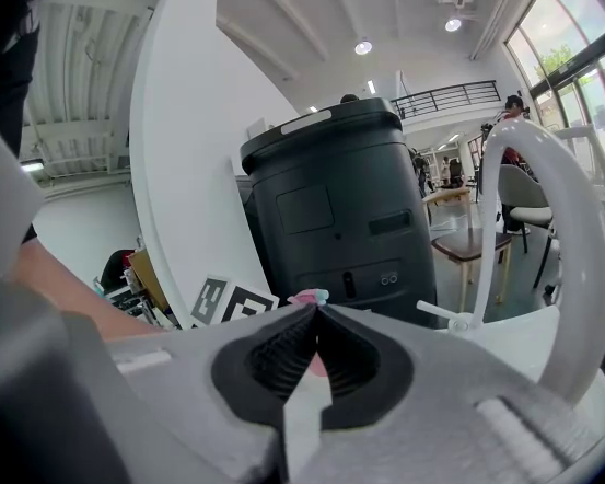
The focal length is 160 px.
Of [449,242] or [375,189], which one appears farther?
[449,242]

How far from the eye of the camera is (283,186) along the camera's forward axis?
463 mm

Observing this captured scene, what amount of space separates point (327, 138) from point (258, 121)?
5.776ft

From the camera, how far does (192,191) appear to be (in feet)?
1.131

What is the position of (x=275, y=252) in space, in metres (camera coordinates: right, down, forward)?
(-0.091, 0.035, 0.552)

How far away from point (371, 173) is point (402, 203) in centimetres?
11.6

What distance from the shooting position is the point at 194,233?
34.8 centimetres

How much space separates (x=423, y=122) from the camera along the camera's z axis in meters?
3.626

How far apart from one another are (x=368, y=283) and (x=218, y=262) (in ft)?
1.361

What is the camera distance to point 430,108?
138.41 inches

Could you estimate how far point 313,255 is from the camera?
49.2 cm

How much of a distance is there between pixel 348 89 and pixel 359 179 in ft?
20.936

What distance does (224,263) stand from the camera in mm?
412

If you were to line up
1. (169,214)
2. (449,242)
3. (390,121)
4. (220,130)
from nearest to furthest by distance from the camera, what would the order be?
1. (169,214)
2. (390,121)
3. (220,130)
4. (449,242)

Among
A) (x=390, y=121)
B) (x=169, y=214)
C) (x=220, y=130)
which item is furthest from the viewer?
(x=220, y=130)

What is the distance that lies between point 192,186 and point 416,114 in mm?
6495

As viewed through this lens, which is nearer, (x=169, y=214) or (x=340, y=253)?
(x=169, y=214)

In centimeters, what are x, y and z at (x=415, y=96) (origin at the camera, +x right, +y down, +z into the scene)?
(376.4, -481.8, 360.1)

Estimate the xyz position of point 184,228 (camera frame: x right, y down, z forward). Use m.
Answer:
(-0.264, -0.026, 0.328)

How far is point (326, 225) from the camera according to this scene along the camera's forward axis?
454mm

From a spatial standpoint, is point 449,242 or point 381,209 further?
point 449,242

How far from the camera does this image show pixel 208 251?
1.230 ft

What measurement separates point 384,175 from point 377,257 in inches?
8.94
